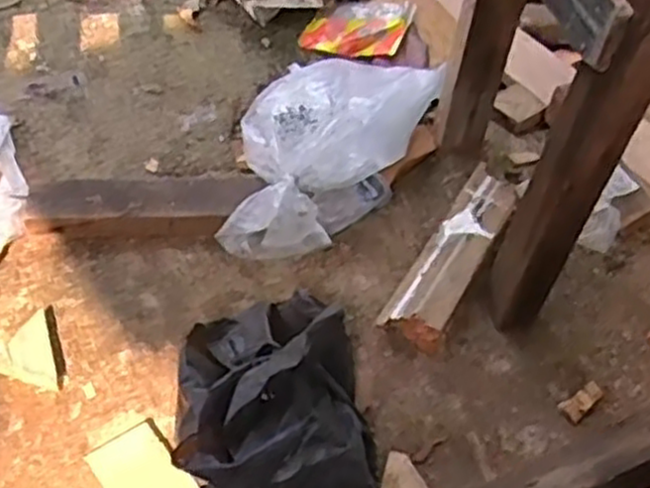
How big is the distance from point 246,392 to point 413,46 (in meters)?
0.678

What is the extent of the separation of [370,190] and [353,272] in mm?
101

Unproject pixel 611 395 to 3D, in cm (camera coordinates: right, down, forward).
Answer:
(28.0, 14.7, 76.7)

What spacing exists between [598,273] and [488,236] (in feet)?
0.476

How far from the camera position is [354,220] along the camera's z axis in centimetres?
86.3

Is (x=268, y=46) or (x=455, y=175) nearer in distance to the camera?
(x=455, y=175)

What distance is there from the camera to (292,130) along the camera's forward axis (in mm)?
827

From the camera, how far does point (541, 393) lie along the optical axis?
0.758m

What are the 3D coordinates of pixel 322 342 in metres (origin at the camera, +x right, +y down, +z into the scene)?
(-0.002, 0.086, 0.685)

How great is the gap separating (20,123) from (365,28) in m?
0.499

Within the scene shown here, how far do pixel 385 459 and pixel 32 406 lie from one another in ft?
1.055

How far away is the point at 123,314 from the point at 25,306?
9.7cm

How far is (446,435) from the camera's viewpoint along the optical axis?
0.721m

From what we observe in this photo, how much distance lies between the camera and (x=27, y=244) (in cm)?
83.3

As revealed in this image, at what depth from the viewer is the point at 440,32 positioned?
3.686 feet

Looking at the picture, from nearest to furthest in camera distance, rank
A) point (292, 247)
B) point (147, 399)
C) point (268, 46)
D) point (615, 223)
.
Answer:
point (147, 399), point (292, 247), point (615, 223), point (268, 46)

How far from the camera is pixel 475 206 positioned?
871 millimetres

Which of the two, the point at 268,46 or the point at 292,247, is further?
the point at 268,46

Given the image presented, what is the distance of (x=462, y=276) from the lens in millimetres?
793

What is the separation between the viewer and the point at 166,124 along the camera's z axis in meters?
0.988

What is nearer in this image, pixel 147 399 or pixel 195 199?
pixel 147 399

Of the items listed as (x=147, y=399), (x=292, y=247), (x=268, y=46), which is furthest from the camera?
(x=268, y=46)

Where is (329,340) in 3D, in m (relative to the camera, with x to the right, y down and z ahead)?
(0.004, 0.085, 0.686)
